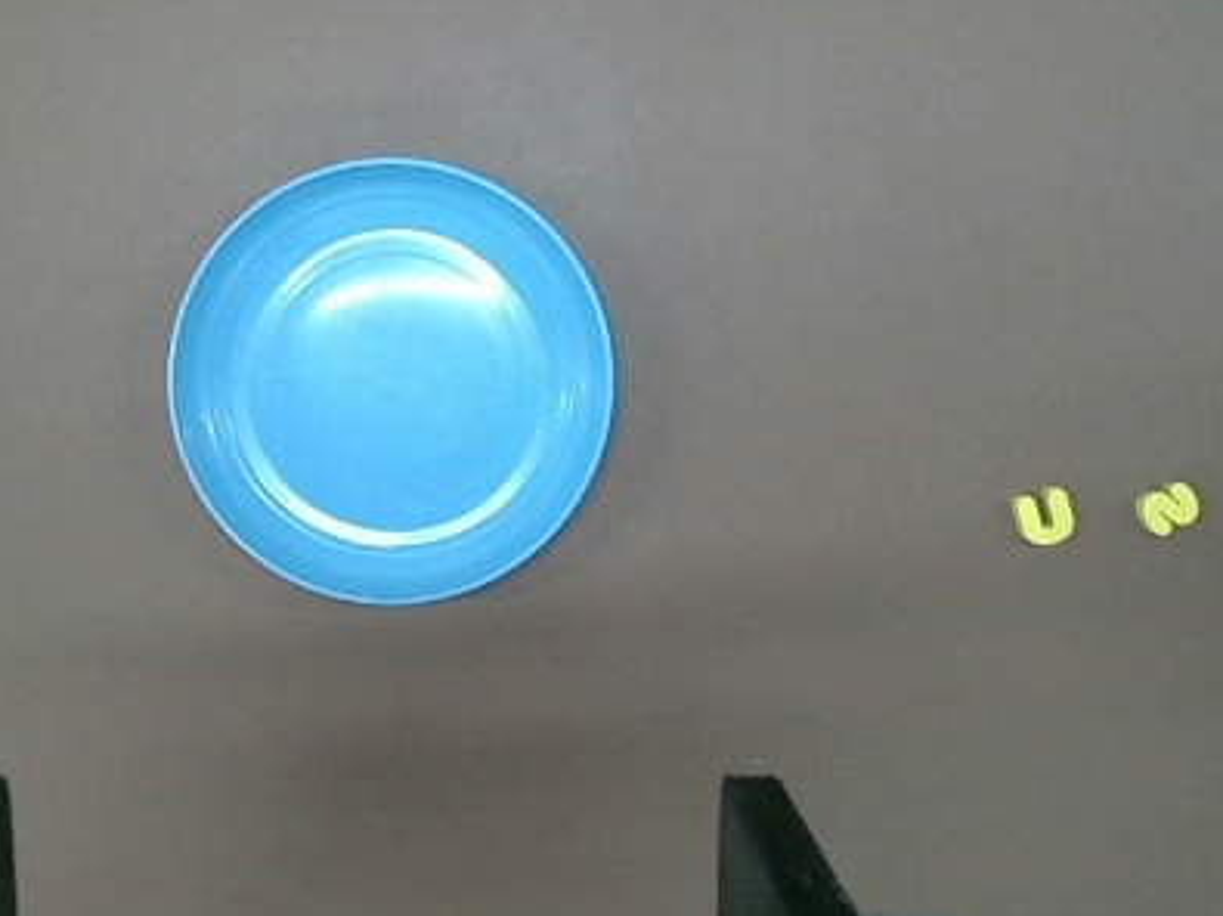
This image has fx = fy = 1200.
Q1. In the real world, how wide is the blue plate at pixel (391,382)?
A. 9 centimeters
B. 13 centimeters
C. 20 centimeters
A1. C. 20 centimeters

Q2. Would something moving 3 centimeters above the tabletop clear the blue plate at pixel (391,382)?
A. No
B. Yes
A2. B. Yes

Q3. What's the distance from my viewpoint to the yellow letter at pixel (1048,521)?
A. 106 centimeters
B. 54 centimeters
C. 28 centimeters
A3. B. 54 centimeters

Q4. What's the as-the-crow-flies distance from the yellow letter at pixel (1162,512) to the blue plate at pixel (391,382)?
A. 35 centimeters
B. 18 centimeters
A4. A. 35 centimeters

